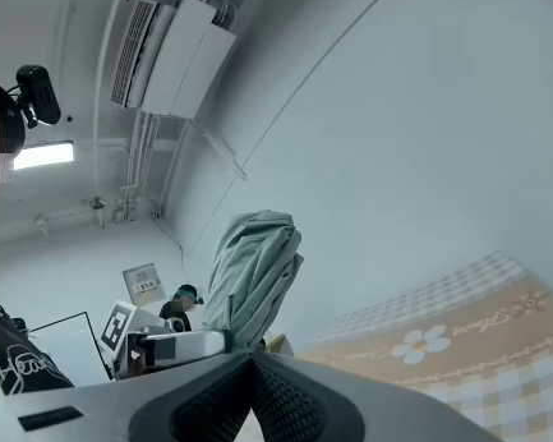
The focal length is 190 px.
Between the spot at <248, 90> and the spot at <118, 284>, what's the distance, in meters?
2.635

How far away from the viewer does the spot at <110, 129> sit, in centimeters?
156.2

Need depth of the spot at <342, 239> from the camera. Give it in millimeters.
1151

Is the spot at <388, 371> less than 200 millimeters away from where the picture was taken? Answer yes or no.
no

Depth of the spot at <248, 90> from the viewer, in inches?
59.7

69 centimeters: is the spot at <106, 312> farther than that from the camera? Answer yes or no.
yes

